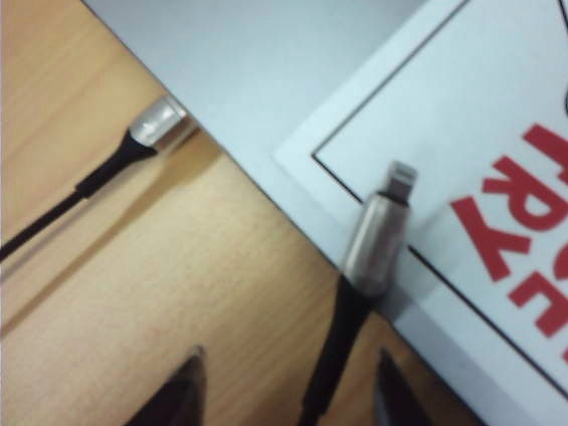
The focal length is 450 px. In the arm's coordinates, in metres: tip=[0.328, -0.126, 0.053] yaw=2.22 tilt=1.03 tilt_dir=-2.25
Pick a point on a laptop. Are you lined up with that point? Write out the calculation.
Laptop: pixel (273, 39)
Going straight down, the gripper lands at: (321, 377)
Offset right in the image: about -0.006 m
Offset up in the image: about 0.088 m
Image right, in the arm's axes = (cos(yaw), sin(yaw)) = (cos(2.22), sin(2.22)) = (-0.605, 0.797)
Image up, in the arm's axes = (-sin(yaw), cos(yaw)) = (-0.797, -0.605)
Move = offset right * image right + offset up * image up = -0.006 * (-0.605, 0.797) + 0.088 * (-0.797, -0.605) = (-0.067, -0.058) m
Target = tip + move = (0.328, -0.126) + (-0.067, -0.058) = (0.261, -0.184) m
Length of the move = sqrt((-0.067)^2 + (-0.058)^2) = 0.089 m
Lined up (within 0.02 m)? 0.089 >= 0.02, so no
